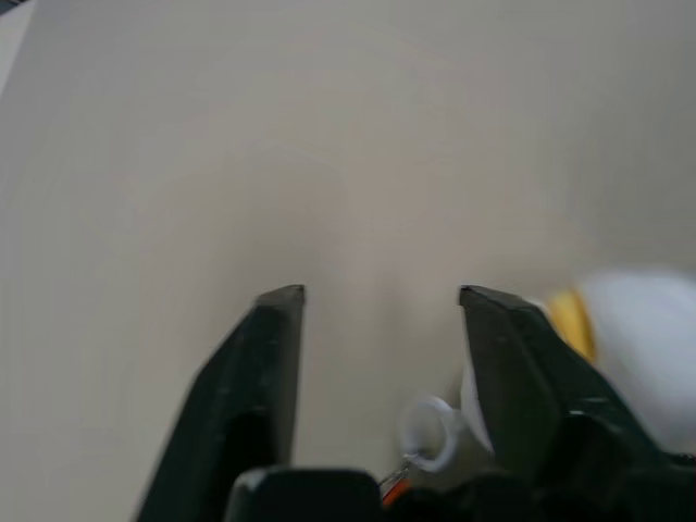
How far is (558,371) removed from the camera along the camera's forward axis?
0.216 feet

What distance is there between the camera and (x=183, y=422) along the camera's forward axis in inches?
2.54

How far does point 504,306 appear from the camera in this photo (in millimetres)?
83

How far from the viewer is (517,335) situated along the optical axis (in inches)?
2.93

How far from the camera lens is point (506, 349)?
0.08 metres

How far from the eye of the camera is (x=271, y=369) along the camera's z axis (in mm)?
67

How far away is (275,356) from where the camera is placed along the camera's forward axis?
0.07 meters

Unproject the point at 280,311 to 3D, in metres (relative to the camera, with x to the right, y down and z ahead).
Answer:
(-0.012, 0.009, 0.079)

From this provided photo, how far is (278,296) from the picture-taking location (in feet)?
0.30

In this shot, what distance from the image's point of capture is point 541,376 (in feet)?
0.22
